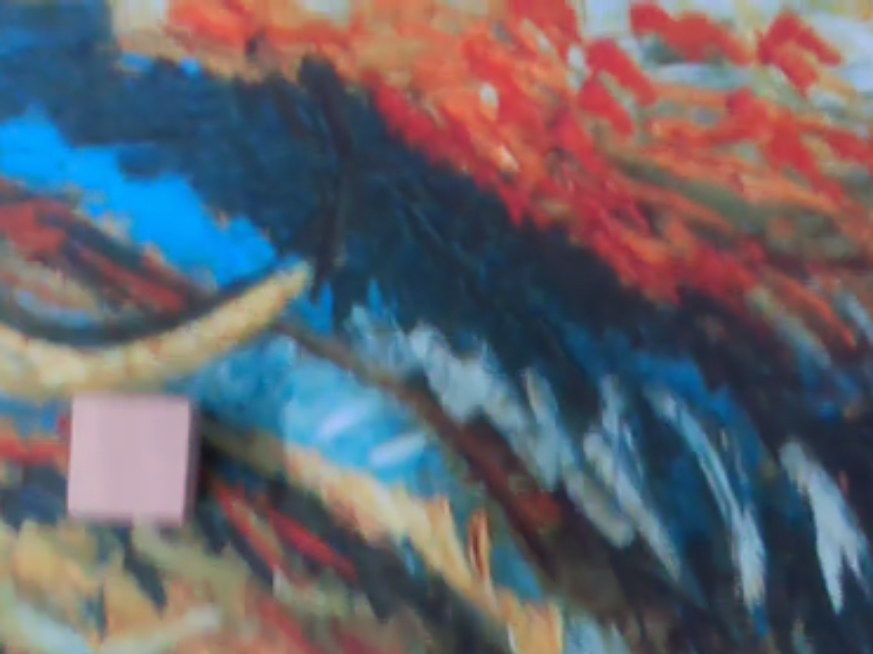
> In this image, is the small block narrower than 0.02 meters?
no
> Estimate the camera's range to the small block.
Looks like 0.267 meters.
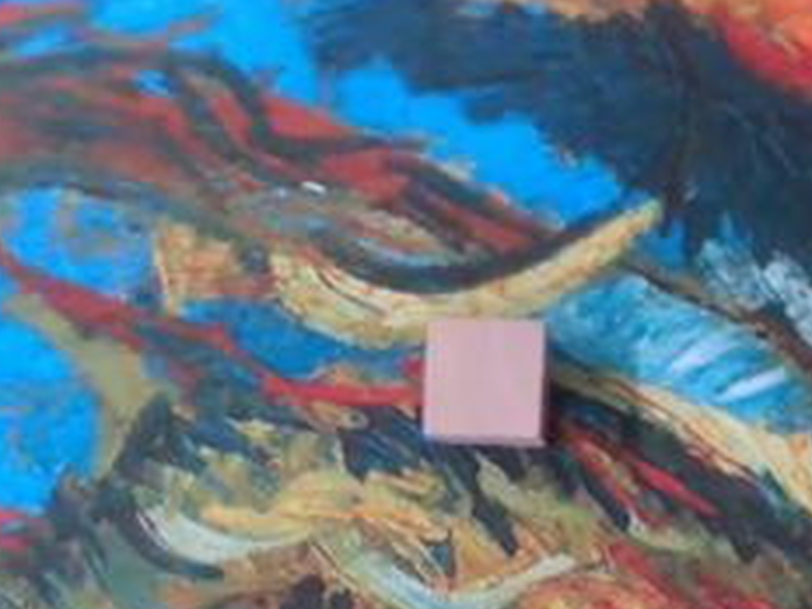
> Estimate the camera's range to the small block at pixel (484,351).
Looks like 0.394 meters.
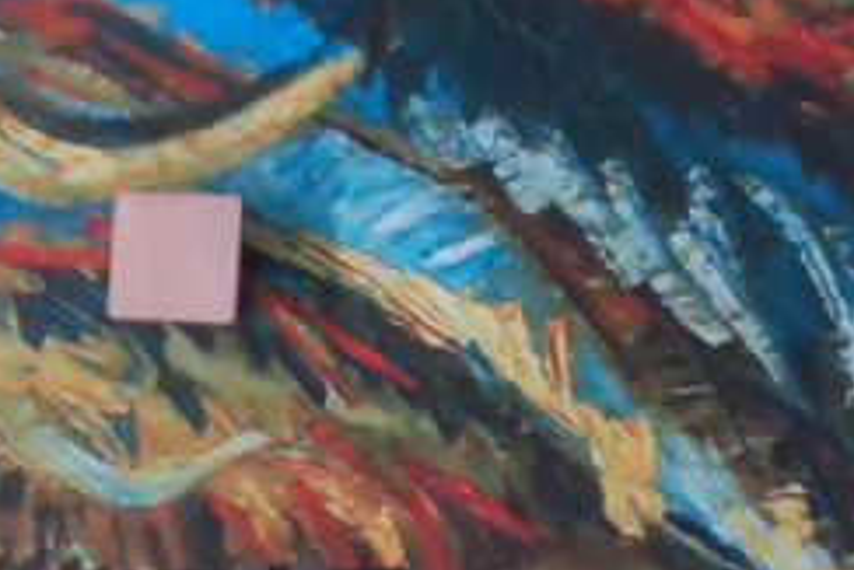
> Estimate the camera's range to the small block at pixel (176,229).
Looks like 0.363 meters.
